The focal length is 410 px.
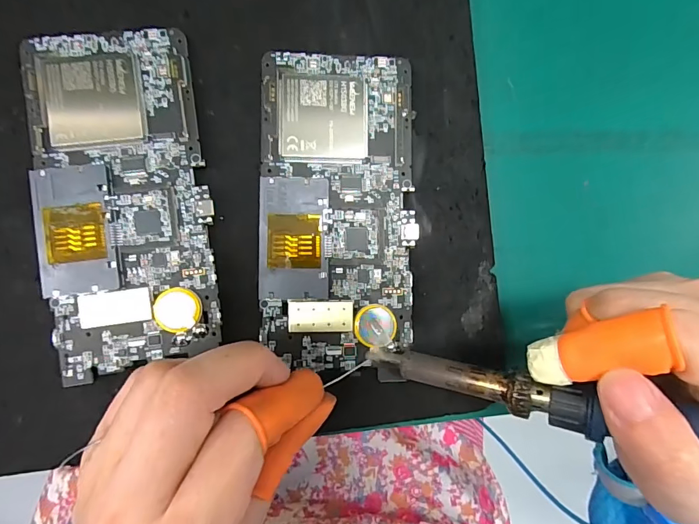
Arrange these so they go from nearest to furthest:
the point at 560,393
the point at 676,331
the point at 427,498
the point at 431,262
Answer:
the point at 676,331 < the point at 560,393 < the point at 431,262 < the point at 427,498

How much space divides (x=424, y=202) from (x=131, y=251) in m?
0.140

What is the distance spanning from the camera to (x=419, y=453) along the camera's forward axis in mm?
342

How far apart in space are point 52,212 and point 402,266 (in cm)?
15.9

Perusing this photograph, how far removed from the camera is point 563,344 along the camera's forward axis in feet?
0.464

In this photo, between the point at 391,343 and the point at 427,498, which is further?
the point at 427,498

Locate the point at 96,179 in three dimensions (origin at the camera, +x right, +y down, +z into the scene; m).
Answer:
(-0.112, -0.036, 0.183)

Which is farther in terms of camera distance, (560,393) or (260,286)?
(260,286)

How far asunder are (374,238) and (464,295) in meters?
0.056

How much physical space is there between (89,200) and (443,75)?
0.586 ft

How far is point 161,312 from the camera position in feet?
0.605

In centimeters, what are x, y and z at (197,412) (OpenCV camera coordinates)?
(-4.5, 4.5, 12.2)

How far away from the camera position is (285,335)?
0.634 feet

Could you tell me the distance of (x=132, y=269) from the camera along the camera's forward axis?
18.6 centimetres

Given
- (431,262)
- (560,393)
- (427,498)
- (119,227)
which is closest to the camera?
(560,393)

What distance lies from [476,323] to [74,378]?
18.9 cm

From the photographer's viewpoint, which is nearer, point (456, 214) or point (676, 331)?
point (676, 331)

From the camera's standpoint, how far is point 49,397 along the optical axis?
195 mm

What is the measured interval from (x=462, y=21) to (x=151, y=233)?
186 millimetres

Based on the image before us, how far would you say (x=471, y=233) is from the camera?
0.211m

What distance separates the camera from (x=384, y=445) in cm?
34.3

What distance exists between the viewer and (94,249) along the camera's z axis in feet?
0.598

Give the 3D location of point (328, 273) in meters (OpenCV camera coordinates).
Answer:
(-0.010, 0.006, 0.194)
